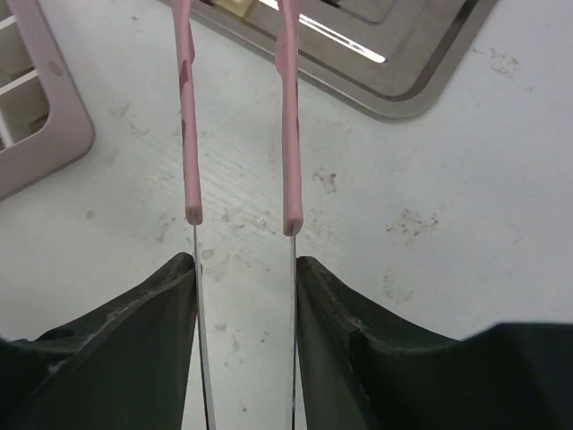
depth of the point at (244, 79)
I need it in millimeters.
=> 308 millimeters.
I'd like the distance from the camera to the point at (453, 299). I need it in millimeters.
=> 287 millimeters.
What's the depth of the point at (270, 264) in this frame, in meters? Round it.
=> 0.29 meters.
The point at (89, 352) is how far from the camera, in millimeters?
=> 52 millimeters.
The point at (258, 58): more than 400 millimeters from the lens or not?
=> No.
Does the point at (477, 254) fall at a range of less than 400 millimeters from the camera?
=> Yes.
